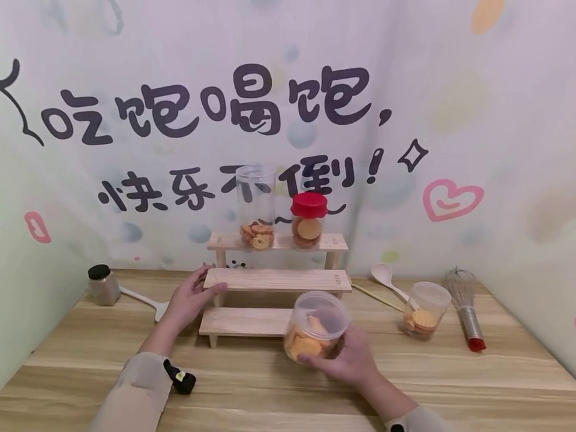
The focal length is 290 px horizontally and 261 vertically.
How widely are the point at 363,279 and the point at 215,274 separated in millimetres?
402

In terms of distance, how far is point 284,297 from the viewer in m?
0.67

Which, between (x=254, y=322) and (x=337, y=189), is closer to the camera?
(x=254, y=322)

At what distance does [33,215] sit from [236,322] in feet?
1.51

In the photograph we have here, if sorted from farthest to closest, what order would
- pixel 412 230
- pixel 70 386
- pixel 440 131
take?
pixel 412 230 > pixel 440 131 > pixel 70 386

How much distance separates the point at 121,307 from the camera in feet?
2.07

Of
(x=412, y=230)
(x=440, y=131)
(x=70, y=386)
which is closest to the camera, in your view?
(x=70, y=386)

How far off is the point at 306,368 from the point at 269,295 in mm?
196

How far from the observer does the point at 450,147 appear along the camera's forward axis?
0.64 m

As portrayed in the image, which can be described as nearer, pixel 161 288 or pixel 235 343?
pixel 235 343

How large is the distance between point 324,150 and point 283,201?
146 millimetres

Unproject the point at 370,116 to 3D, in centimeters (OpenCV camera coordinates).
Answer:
(15.4, -20.5, 55.6)

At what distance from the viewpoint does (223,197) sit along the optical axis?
0.64 meters

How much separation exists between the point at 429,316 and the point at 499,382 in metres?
0.14

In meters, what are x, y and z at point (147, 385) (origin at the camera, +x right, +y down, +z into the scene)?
(-0.206, 0.275, 0.401)

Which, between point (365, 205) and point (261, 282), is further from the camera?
point (365, 205)

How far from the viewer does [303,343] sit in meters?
0.48

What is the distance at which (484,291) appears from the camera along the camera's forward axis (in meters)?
0.78

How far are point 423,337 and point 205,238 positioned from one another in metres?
0.54

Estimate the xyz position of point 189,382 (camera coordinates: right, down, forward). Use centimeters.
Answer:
(-16.8, 31.3, 47.1)

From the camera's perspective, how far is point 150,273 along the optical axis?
27.73 inches

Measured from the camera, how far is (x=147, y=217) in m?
0.66

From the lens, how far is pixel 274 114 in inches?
21.03
